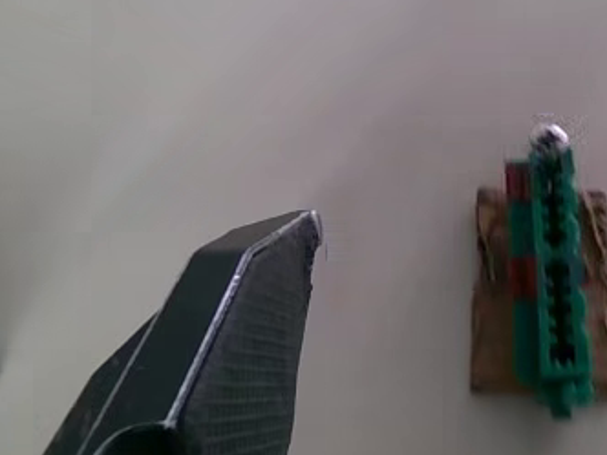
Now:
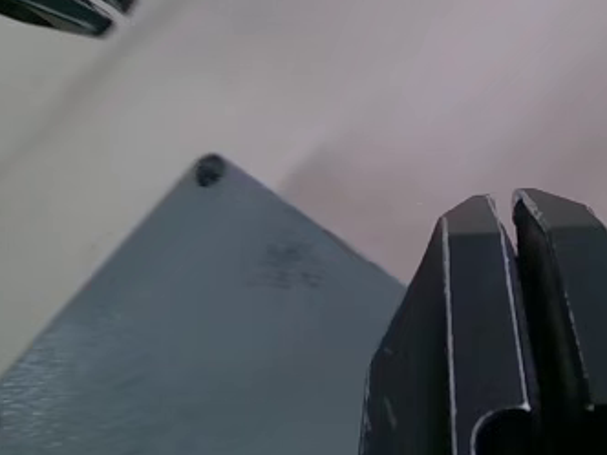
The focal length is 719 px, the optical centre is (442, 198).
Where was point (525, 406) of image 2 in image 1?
on the gripper
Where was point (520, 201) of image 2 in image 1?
on the gripper
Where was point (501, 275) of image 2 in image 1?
on the gripper
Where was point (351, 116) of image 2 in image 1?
out of view
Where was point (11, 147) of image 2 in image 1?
out of view
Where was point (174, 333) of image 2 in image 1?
out of view
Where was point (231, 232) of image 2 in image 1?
out of view
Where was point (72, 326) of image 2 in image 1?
out of view
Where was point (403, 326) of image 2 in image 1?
on the gripper
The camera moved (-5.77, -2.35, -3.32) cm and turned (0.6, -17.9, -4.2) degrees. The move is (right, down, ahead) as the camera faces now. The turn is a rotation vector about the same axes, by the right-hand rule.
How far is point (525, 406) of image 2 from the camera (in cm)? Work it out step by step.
In image 1: it moves with the camera, so can't triangulate
Estimated depth ≈ 6.0 cm
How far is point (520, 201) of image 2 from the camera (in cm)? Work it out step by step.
In image 1: it moves with the camera, so can't triangulate
Estimated depth ≈ 9.1 cm
